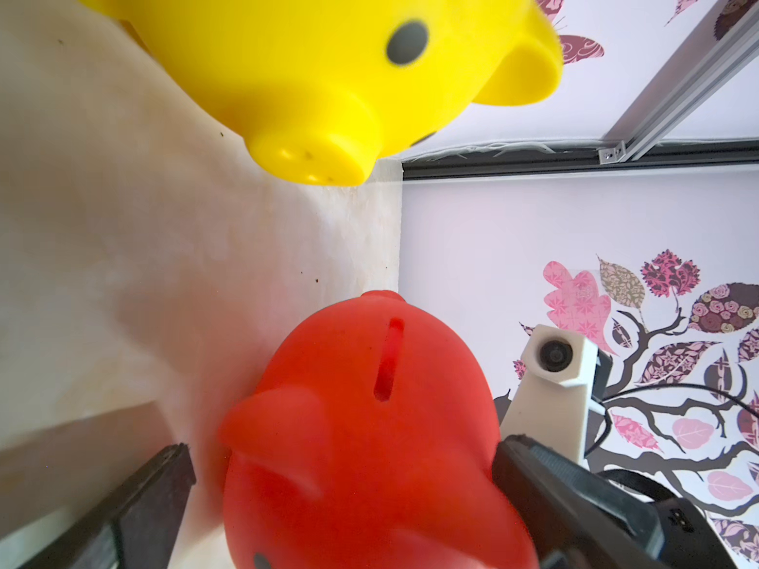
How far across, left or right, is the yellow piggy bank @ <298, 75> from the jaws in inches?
0.3 in left
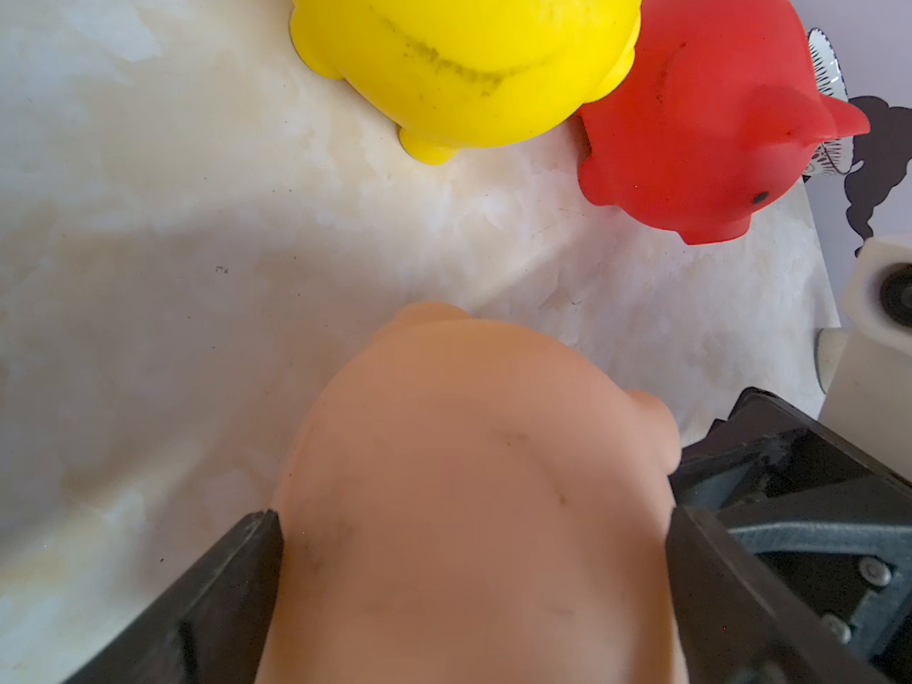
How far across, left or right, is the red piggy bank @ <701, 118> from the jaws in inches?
3.9 in right
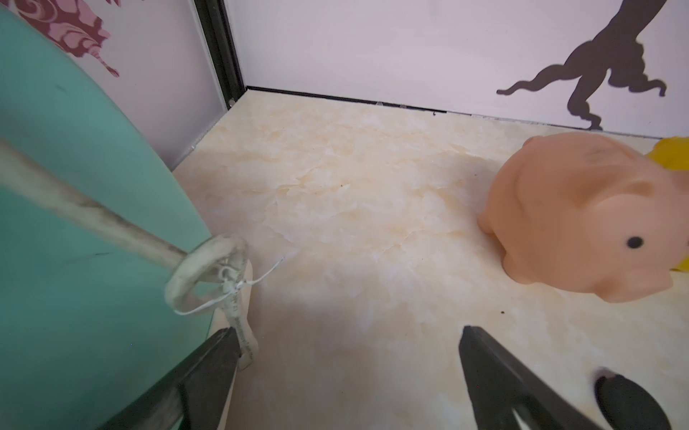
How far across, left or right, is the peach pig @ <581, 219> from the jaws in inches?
5.6 in right
